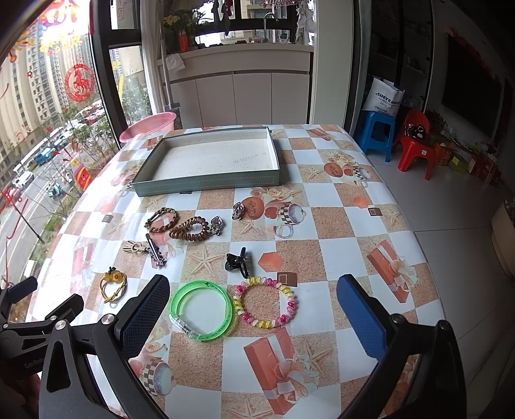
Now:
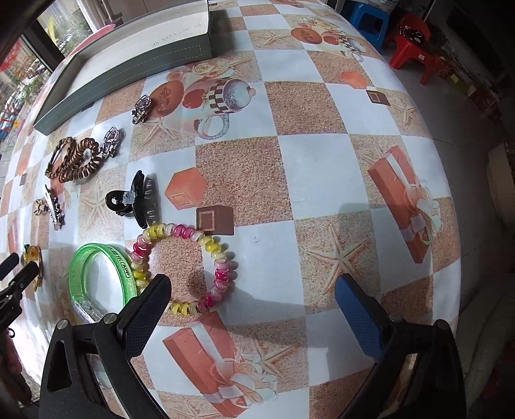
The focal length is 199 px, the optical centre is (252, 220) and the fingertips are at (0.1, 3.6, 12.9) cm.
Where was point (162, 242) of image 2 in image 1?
[255, 288]
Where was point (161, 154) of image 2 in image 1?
[254, 241]
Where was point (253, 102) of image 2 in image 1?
[305, 220]
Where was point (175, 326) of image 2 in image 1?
[255, 337]
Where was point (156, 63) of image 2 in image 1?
[242, 181]
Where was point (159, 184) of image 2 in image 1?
[254, 257]
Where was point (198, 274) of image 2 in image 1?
[275, 306]
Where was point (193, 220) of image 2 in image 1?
[275, 278]
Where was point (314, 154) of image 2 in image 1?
[337, 249]
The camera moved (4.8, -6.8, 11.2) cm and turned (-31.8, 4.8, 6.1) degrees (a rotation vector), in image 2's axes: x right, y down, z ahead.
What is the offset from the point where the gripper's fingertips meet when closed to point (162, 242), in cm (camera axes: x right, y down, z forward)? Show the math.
In image 1: (255, 288)
Lens distortion: too large to triangulate
Depth by eye ≈ 13.0 cm
Right of the camera ≈ -6.4 cm
Down from the camera ≈ 1.6 cm
From the fingertips = (right, down, depth) - fingertips = (-6.4, 1.6, 13.0) - (0.1, 3.6, 12.9) = (-6.5, -2.0, 0.1) cm
Is that point where the fingertips would close? no
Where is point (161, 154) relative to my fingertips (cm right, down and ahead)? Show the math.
In image 1: (254, 241)
Lens distortion: too large to triangulate
Depth by eye ≈ 14.2 cm
Right of the camera ≈ -7.3 cm
Down from the camera ≈ -5.3 cm
From the fingertips = (right, down, depth) - fingertips = (-7.3, -5.3, 14.2) - (0.1, 3.6, 12.9) = (-7.4, -8.9, 1.3) cm
Is that point where the fingertips would close? no
